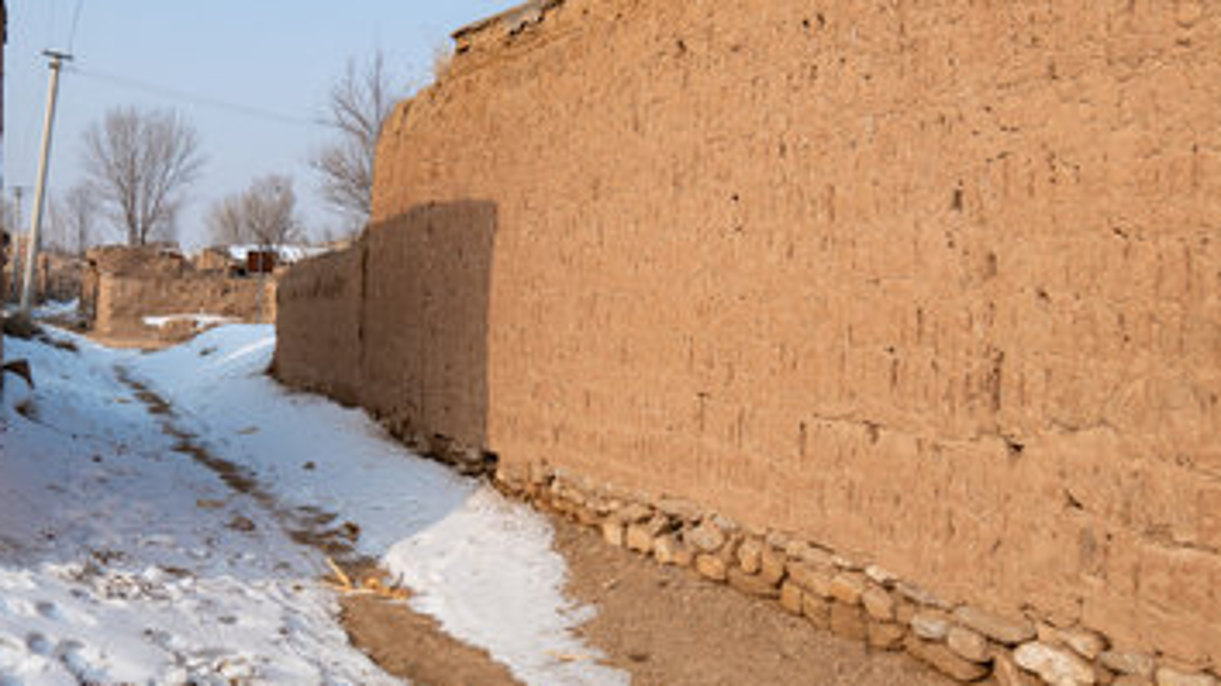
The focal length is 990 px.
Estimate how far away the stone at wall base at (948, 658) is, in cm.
352.1
